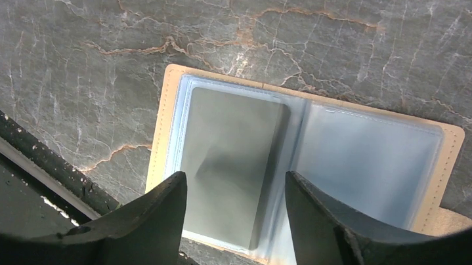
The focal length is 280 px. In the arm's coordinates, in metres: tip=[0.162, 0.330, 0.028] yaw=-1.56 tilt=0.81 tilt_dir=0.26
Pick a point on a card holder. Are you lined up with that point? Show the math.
Card holder: pixel (244, 130)
Going straight down, the gripper lands at: (241, 172)
Error right in the picture ≈ 0.001 m
Error up in the picture ≈ 0.024 m
Picture right, in the arm's axes = (cos(yaw), sin(yaw)) = (cos(-1.56), sin(-1.56)) = (0.011, -1.000)
Picture up, in the arm's axes = (-sin(yaw), cos(yaw)) = (1.000, 0.011)
Move = error right × picture right + error up × picture up = 0.001 × (0.011, -1.000) + 0.024 × (1.000, 0.011) = (0.024, -0.001) m
Goal = tip + move = (0.162, 0.330) + (0.024, -0.001) = (0.186, 0.329) m
Distance to move = √(0.024² + (-0.001)²) = 0.024 m
Lined up (within 0.02 m)? 0.024 ≥ 0.02, so no
